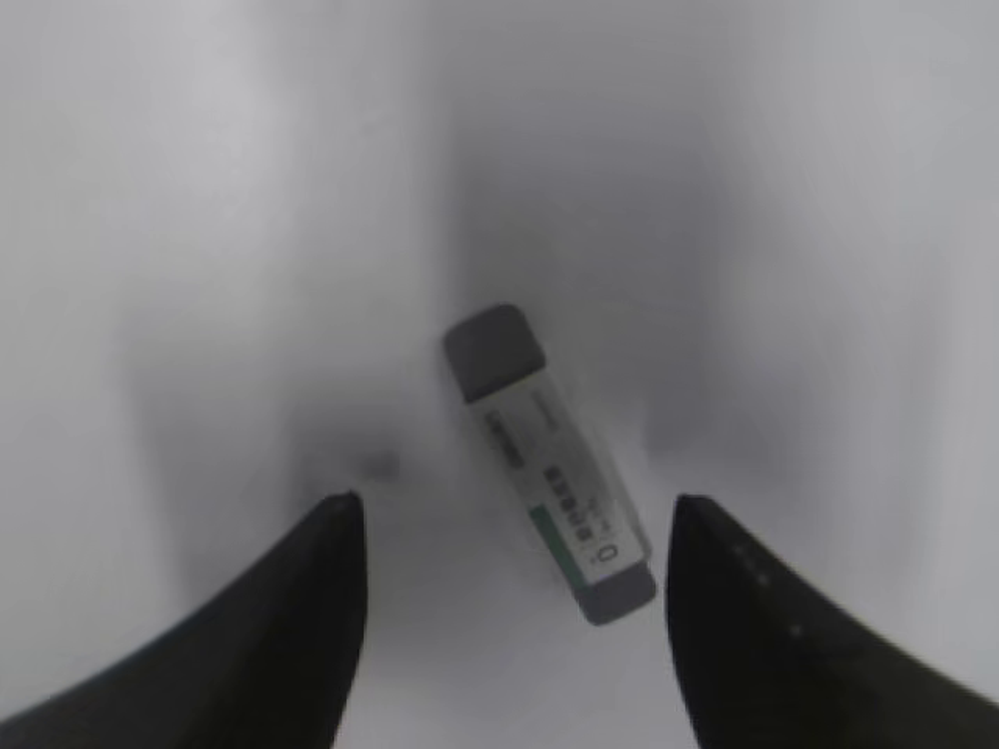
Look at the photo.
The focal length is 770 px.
1. in gripper frame, up/down to the eraser?
In the wrist camera image, the vertical offset of the eraser from the gripper's pointing line is 4 mm up.
2. Along the tool's pointing axis, how far past the tip is the eraser?
The axial distance from the jaws to the eraser is 20 mm.
3. The eraser sideways from the fingers: how far?
The off-center distance of the eraser from the gripper centerline is 6 mm to the right.
